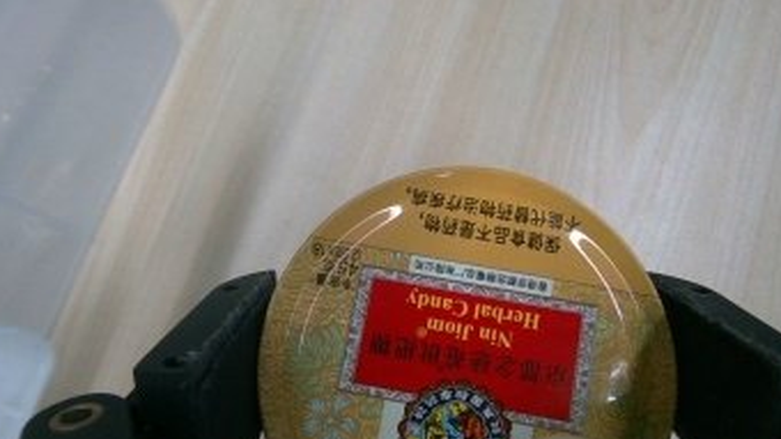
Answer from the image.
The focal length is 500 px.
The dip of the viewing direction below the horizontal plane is 73°.
